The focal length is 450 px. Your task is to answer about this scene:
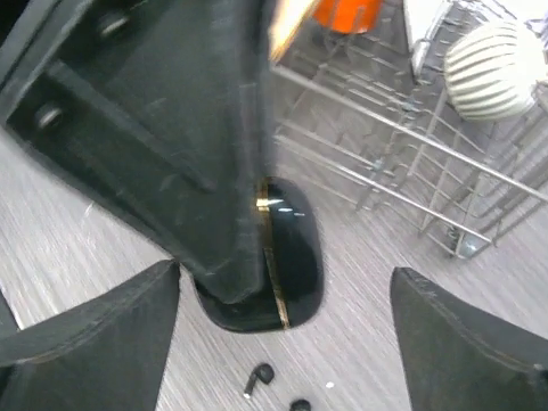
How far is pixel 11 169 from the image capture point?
1.459 ft

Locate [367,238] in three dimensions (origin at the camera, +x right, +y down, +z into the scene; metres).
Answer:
(0.096, 0.034, 0.455)

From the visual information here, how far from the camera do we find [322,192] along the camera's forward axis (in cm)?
47.5

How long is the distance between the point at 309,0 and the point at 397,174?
0.233 m

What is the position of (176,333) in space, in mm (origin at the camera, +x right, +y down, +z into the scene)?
(-85, 111, 386)

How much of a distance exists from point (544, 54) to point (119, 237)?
1.524 ft

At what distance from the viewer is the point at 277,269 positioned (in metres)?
0.138

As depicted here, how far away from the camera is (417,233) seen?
1.525 ft

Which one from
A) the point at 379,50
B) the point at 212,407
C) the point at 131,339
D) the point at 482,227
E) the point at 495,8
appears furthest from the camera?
the point at 495,8

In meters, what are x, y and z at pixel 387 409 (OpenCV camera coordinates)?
(0.099, 0.177, 0.375)

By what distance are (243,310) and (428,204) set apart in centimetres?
38.5

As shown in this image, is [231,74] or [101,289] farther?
[101,289]

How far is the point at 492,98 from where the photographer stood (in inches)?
16.98

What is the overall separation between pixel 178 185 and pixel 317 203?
349 millimetres

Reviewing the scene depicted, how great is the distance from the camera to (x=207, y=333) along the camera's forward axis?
0.389 m

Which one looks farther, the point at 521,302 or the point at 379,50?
the point at 379,50

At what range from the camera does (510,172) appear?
51.7cm

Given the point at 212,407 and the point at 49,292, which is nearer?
the point at 212,407

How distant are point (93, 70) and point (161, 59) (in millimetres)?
17

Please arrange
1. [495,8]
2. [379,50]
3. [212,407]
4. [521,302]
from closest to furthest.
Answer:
[212,407]
[521,302]
[379,50]
[495,8]

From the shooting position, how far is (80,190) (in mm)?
122

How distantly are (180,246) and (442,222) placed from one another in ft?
1.316

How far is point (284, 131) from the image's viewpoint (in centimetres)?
50.1
